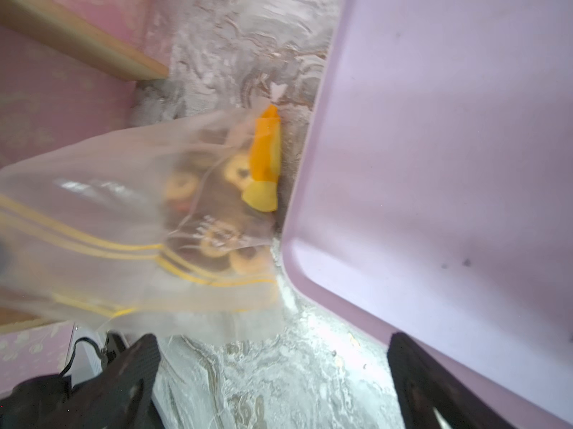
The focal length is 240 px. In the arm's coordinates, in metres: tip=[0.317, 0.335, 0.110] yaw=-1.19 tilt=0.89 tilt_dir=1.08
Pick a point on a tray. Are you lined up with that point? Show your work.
Tray: at (465, 168)
Where the gripper would land if it went straight down: (355, 309)
Offset right in the image ~ 0.067 m
Offset up in the image ~ 0.080 m
Image right, in the arm's axes = (cos(yaw), sin(yaw)) = (cos(-1.19), sin(-1.19)) = (0.372, -0.928)
Image up, in the arm's axes = (-sin(yaw), cos(yaw)) = (0.928, 0.372)
Move = offset right * image right + offset up * image up = 0.067 * (0.372, -0.928) + 0.080 * (0.928, 0.372) = (0.099, -0.032) m
Target = tip + move = (0.317, 0.335) + (0.099, -0.032) = (0.416, 0.303) m
Length of the move = sqrt(0.099**2 + (-0.032)**2) = 0.104 m
Lined up (within 0.02 m)? 0.104 >= 0.02, so no
